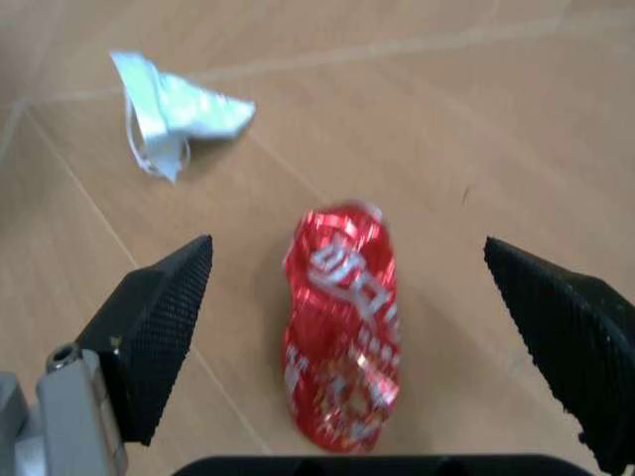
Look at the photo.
The crushed red can at (342, 321) — depth in m? A rough figure will do. Leave out the unit.
0.20

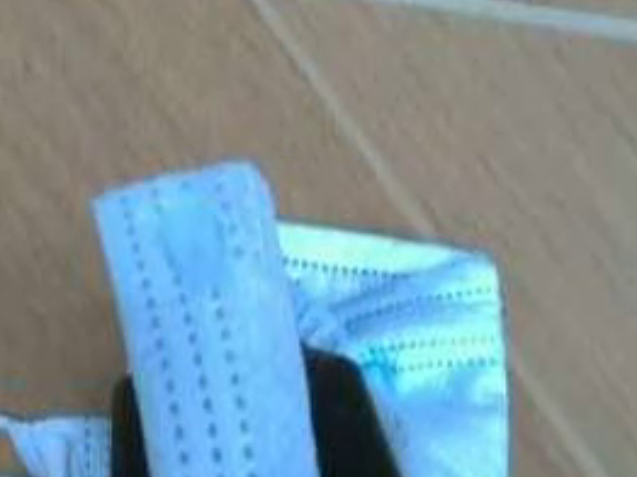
Pixel (446, 378) — depth in m? A rough figure will do. Leave out the unit.
0.13

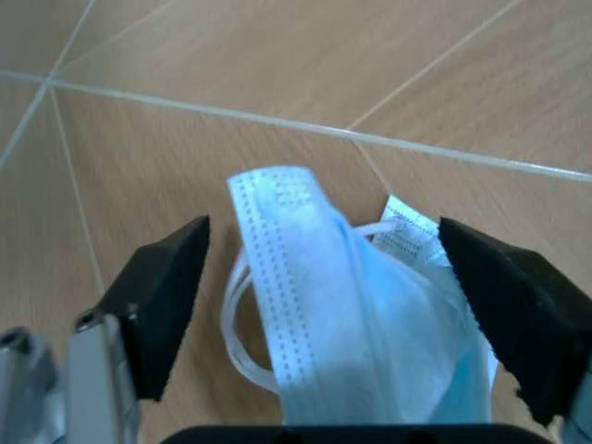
Pixel (498, 214) — depth in m? A rough figure will do. Leave out the unit.
0.16

